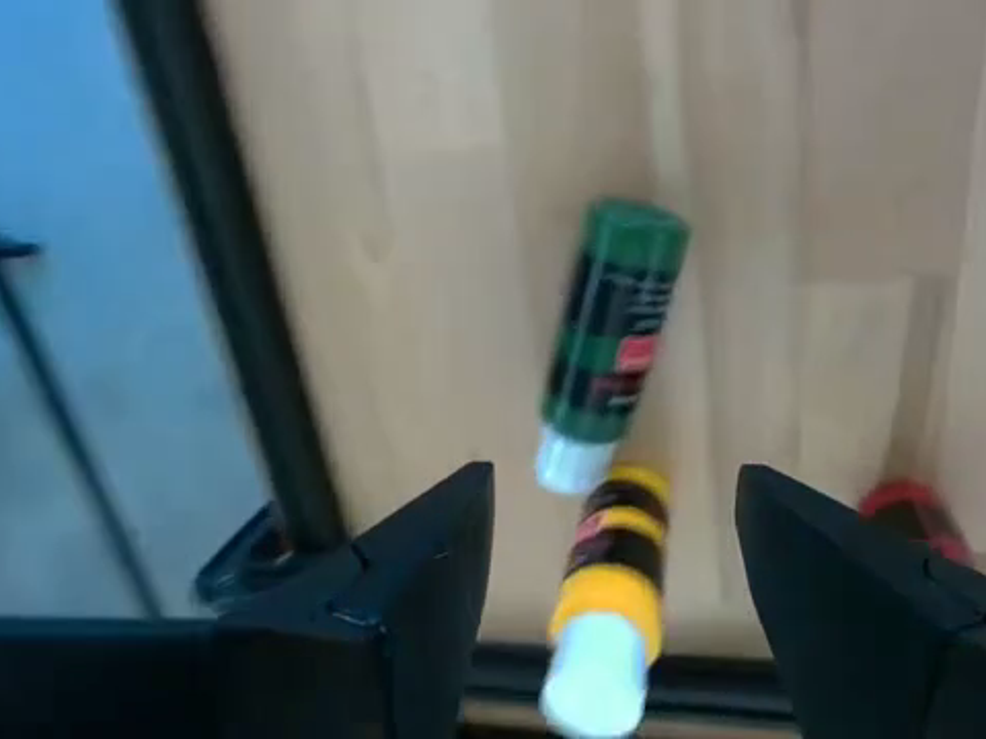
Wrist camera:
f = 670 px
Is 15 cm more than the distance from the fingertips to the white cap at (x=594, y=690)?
Yes.
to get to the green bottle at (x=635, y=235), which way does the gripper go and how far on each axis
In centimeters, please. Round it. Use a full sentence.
It needs 1 cm to the right, 3 cm up and 10 cm forward.
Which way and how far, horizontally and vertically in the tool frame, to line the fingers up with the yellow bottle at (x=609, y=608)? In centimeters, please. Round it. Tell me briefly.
You'd move 1 cm to the right and 7 cm down.
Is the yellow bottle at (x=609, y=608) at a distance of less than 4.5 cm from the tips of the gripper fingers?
No.
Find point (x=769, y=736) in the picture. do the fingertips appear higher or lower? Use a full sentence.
In the picture, the fingertips appear higher than point (x=769, y=736).
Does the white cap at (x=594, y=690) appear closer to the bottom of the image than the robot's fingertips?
Yes.
